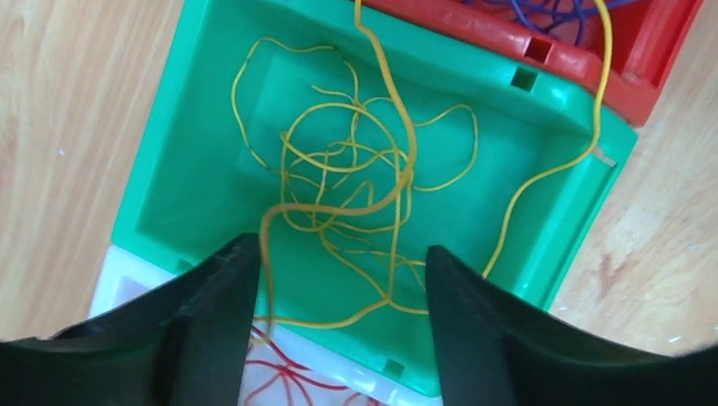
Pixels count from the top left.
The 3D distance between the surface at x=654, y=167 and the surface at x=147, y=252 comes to 22.9 centimetres.
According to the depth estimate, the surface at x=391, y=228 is 24.5 centimetres from the camera.
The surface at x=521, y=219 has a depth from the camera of 21.6 centimetres.
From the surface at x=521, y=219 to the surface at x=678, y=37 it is 9.3 centimetres.
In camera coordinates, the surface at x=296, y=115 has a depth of 24.7 centimetres.
